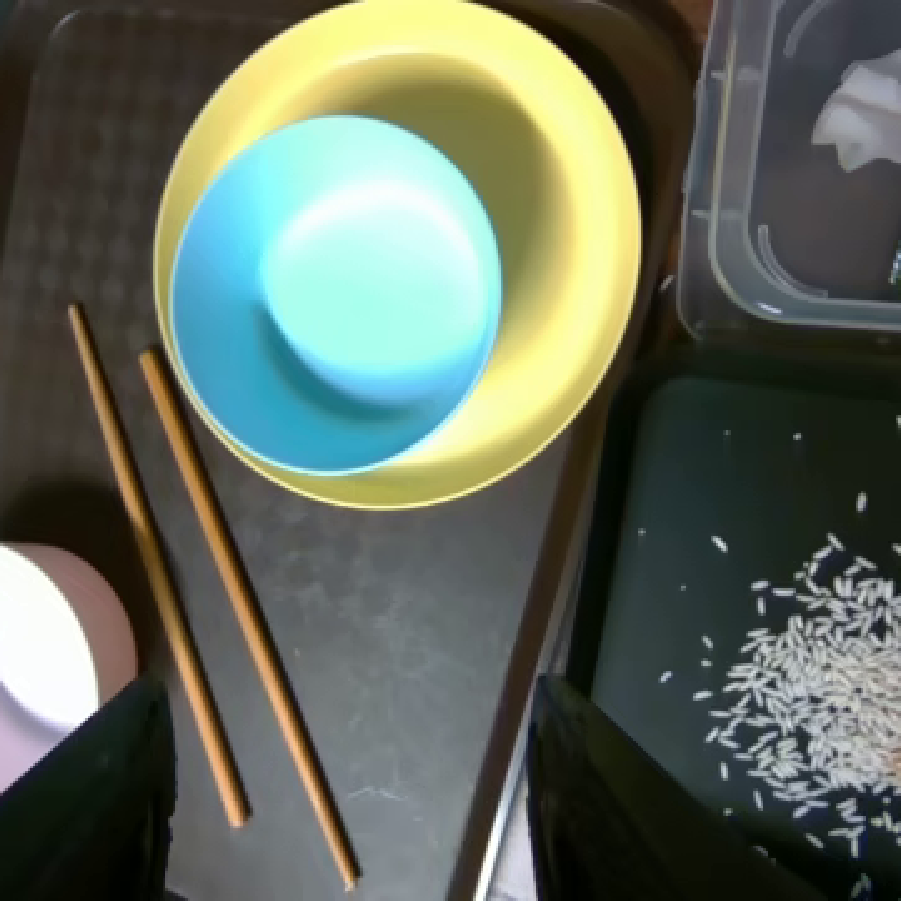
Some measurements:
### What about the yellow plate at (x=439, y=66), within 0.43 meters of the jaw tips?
Yes.

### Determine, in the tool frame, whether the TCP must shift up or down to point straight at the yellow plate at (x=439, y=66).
Up.

